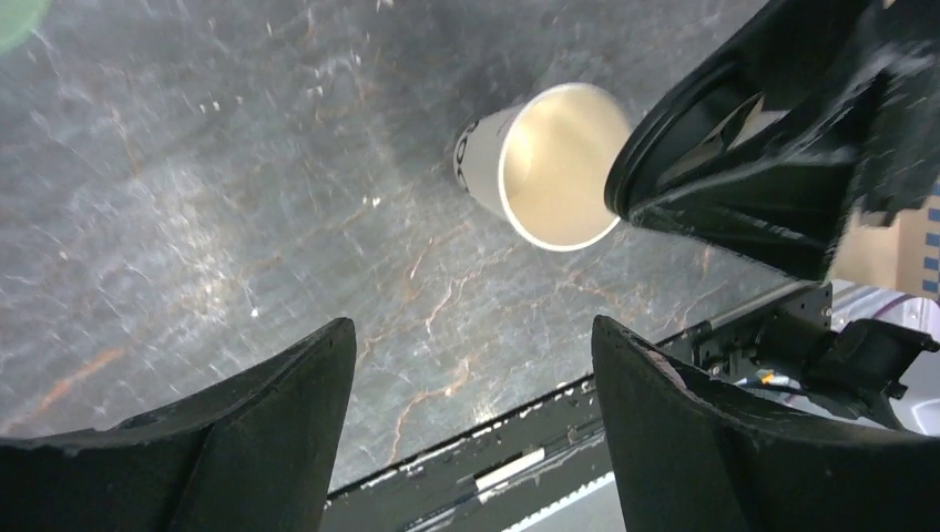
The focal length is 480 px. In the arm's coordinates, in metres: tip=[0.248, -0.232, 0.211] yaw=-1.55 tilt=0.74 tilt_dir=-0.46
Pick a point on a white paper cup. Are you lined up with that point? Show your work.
White paper cup: at (537, 152)
Spot straight below the gripper: (360, 229)
Gap right in the image ≈ 0.119 m
Gap up in the image ≈ 0.051 m
Image right, in the arm's axes = (cos(yaw), sin(yaw)) = (cos(-1.55), sin(-1.55)) = (0.021, -1.000)
Image up, in the arm's axes = (-sin(yaw), cos(yaw)) = (1.000, 0.021)
Move = gap right * image right + gap up * image up = 0.119 * (0.021, -1.000) + 0.051 * (1.000, 0.021) = (0.053, -0.118) m
New position = tip + move = (0.248, -0.232) + (0.053, -0.118) = (0.301, -0.350) m
Distance to move = sqrt(0.053^2 + (-0.118)^2) = 0.129 m
Lined up (within 0.02 m)? 0.129 >= 0.02, so no
